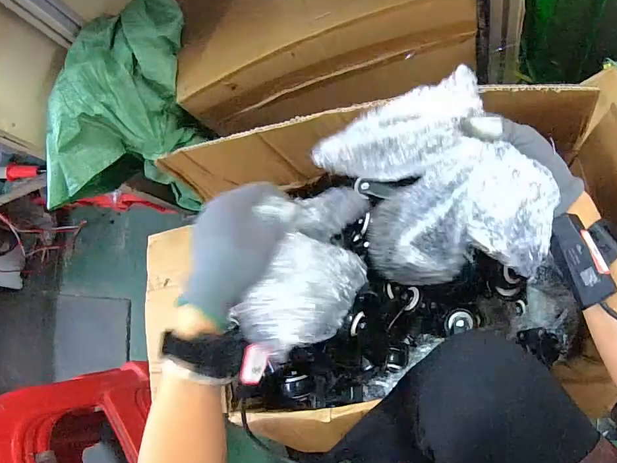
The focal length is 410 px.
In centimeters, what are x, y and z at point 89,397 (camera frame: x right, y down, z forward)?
(-44.0, 29.0, 65.7)

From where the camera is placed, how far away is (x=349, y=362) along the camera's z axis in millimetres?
501

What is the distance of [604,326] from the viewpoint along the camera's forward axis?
0.252m

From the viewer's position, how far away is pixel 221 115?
542mm

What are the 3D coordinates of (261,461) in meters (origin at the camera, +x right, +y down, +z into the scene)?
(-0.111, 0.442, 0.706)

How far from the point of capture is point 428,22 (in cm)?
45.5

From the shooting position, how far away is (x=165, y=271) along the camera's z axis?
593mm

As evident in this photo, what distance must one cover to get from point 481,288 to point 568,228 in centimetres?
29.8

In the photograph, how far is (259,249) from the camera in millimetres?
335

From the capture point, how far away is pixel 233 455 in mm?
741

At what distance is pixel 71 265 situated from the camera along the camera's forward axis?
1.079 metres

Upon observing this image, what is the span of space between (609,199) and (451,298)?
25.3cm

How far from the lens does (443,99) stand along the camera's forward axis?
0.300m

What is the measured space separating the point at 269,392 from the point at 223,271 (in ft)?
0.944

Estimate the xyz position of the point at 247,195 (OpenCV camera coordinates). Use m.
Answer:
(-0.052, -0.031, 0.340)
